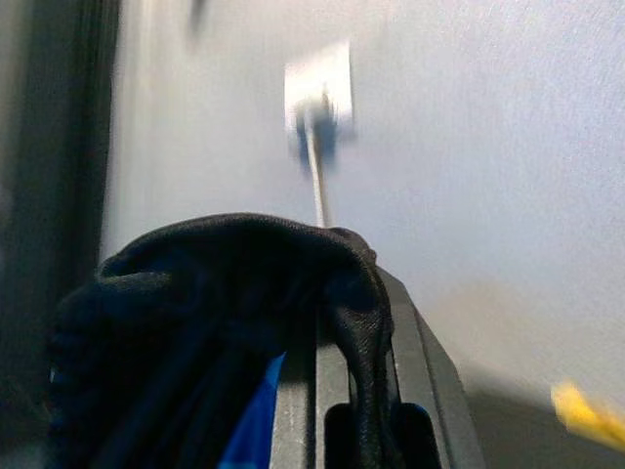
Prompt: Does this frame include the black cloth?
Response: yes

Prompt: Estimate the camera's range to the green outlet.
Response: green outlet not found

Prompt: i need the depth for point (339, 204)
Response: 36 centimetres

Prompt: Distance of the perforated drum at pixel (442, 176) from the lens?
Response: no perforated drum in this image

